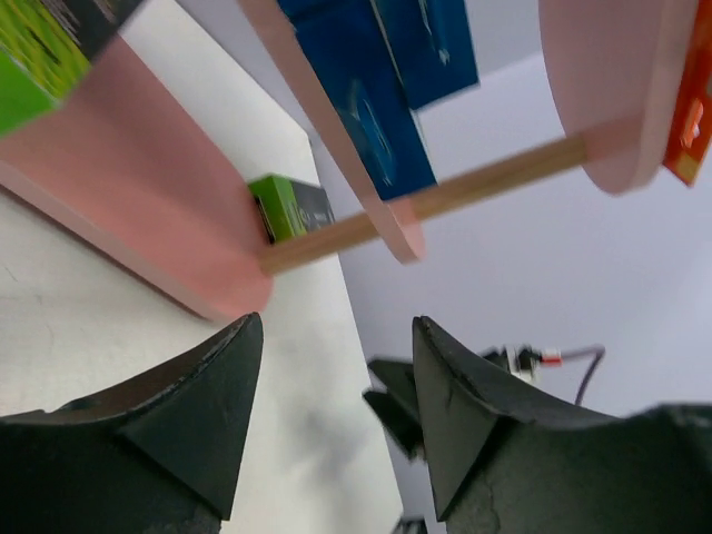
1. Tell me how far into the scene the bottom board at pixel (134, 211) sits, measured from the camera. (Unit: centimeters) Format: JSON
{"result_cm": 30.0}
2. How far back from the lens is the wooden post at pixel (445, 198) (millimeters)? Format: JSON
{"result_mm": 393}
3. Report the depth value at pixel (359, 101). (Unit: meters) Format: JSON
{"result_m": 0.191}
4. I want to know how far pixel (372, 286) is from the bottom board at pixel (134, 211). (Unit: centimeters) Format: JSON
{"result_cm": 56.9}
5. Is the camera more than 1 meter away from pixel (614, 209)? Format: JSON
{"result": false}
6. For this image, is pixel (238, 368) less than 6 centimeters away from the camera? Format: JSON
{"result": false}
